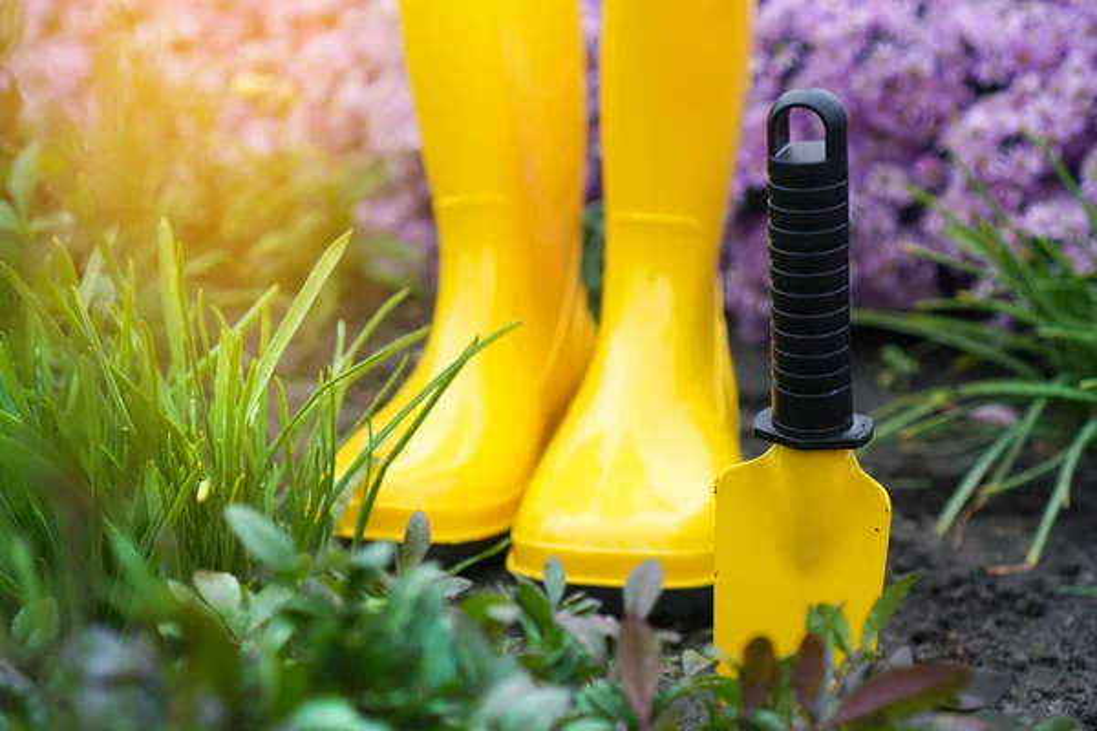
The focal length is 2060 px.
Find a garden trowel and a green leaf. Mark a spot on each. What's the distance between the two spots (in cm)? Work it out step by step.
Garden trowel: pixel (807, 419), depth ≈ 76.5 cm
Green leaf: pixel (295, 318), depth ≈ 82.4 cm
Offset across the image ≈ 20.1 cm
Depth offset = 82.4 − 76.5 = 5.9 cm
Total distance = √(offset across the image² + depth offset²) = √(20.1² + 5.9²) = 20.9 cm
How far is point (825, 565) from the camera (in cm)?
79.9
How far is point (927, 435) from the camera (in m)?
1.23
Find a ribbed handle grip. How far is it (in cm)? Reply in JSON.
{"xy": [810, 280], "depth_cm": 74.7}
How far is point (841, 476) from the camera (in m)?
0.79
